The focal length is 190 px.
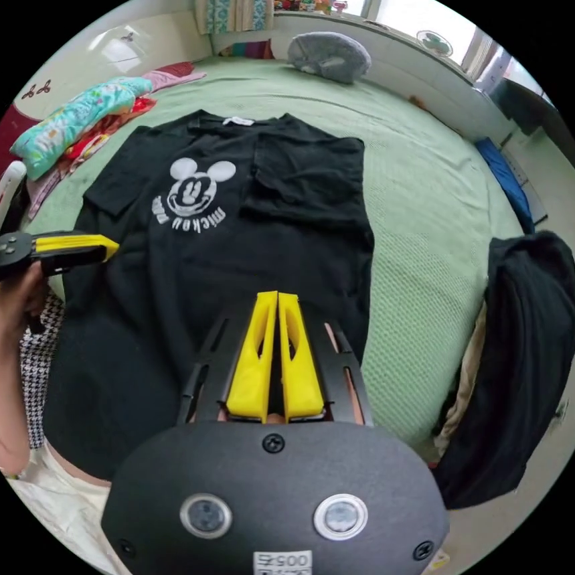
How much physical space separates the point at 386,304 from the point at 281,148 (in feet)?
1.016

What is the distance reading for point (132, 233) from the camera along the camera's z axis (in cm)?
22.1

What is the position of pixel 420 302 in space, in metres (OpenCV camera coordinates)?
(0.183, 0.017, 0.220)

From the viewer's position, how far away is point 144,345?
6.92 inches

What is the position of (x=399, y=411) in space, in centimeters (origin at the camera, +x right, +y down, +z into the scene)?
(14.5, 15.3, 17.8)

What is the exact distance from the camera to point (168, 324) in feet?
0.602

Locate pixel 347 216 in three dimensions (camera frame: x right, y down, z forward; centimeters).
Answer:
(8.2, -9.8, 24.0)

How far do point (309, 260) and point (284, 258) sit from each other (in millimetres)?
31

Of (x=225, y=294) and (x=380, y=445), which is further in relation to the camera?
(x=225, y=294)

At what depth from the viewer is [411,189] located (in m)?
0.292

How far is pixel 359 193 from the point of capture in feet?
0.806

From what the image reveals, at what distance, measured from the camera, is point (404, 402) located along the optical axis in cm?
18.1

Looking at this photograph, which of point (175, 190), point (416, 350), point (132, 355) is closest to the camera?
point (132, 355)

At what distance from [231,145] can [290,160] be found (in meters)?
0.117

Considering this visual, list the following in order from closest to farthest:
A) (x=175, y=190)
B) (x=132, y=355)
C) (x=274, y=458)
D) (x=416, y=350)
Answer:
(x=274, y=458), (x=132, y=355), (x=416, y=350), (x=175, y=190)

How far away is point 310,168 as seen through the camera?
0.272m

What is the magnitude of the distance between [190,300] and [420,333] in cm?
29.2

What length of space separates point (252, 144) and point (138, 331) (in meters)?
0.354

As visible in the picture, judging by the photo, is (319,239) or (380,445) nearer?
(380,445)

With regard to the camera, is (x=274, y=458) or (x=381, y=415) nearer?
(x=274, y=458)

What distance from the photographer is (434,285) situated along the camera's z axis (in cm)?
22.9

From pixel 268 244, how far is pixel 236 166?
16.5cm

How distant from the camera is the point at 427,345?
202 mm
